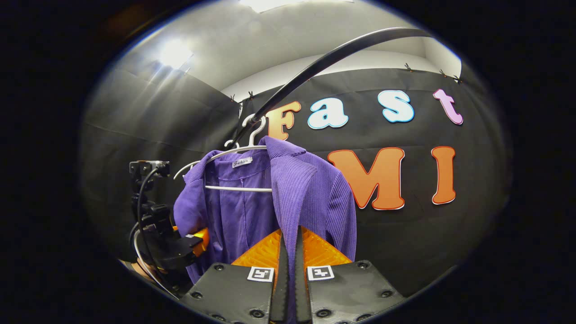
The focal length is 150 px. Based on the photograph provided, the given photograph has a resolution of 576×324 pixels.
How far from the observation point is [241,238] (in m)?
0.305

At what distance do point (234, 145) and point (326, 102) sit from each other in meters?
0.619

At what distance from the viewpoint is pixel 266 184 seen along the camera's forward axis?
302 millimetres

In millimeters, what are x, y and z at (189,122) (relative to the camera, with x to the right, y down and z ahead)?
(-653, -319, 739)

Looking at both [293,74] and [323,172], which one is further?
[293,74]

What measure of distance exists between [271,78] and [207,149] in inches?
47.58

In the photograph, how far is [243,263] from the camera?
7.0 cm

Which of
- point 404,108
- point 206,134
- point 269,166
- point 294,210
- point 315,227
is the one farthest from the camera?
point 206,134

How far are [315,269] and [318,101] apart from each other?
92.6 cm

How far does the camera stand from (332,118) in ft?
2.427

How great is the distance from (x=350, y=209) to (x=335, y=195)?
0.051 meters

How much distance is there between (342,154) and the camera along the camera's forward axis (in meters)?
0.673

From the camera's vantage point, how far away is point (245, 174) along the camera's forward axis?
1.055 ft

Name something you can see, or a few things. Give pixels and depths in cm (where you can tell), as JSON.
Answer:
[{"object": "rail", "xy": [324, 60], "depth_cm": 13.5}, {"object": "jacket", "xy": [311, 189]}]

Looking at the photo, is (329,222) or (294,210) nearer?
(294,210)

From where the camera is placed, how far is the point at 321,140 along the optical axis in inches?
29.30

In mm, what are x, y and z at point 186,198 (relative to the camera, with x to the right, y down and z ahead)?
(-226, 83, 252)

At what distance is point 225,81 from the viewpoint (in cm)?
173.6
